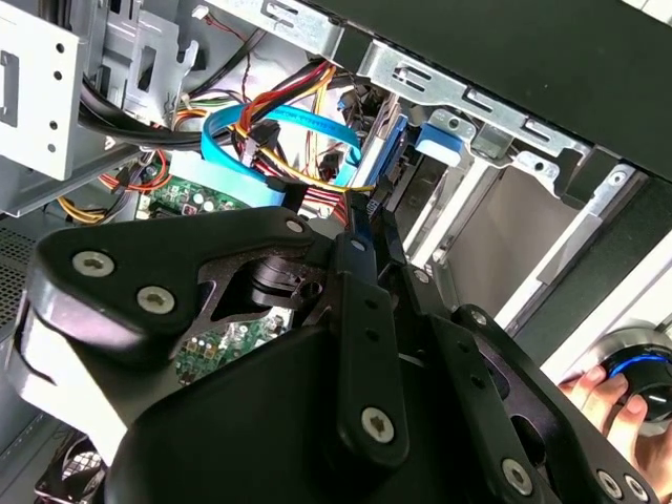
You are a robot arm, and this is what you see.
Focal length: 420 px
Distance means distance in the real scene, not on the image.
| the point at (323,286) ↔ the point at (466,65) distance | 82 mm. |
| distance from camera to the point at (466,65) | 128 mm. |
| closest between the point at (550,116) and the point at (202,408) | The point at (202,408). |
